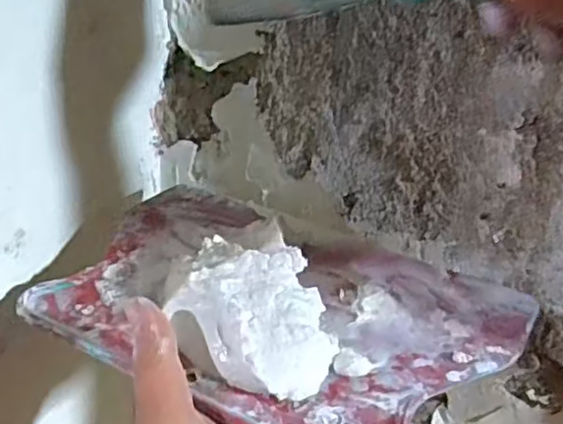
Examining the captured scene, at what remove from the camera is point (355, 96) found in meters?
0.364

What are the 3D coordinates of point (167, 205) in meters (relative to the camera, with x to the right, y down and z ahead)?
(-0.064, -0.004, 0.371)

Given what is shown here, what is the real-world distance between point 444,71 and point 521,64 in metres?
0.038

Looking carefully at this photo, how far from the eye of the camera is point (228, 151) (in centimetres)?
40.8

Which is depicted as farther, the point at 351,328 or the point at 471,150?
the point at 471,150

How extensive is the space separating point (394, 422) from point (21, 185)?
0.191 metres

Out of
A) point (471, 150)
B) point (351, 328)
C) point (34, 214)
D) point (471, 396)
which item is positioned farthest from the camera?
point (471, 396)

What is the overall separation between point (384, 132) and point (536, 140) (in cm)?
8.0

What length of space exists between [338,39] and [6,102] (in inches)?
6.80

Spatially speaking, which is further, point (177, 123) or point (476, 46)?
point (177, 123)

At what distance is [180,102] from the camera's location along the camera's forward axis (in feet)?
1.346

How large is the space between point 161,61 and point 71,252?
129 millimetres

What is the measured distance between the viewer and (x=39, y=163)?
1.015 feet

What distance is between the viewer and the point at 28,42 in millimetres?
288

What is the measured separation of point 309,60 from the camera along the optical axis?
1.205 feet

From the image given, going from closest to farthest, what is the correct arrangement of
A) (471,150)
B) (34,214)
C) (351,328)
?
(351,328) < (34,214) < (471,150)

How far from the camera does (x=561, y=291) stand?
0.367 metres

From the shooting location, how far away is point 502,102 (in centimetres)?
34.2

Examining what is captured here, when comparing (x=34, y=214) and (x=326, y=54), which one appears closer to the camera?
(x=34, y=214)

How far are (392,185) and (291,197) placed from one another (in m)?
0.063

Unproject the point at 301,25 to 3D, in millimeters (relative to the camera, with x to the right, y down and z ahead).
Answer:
(11, -102, 363)

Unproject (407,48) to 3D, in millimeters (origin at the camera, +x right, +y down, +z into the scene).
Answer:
(66, -86, 346)

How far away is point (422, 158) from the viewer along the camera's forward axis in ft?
1.193
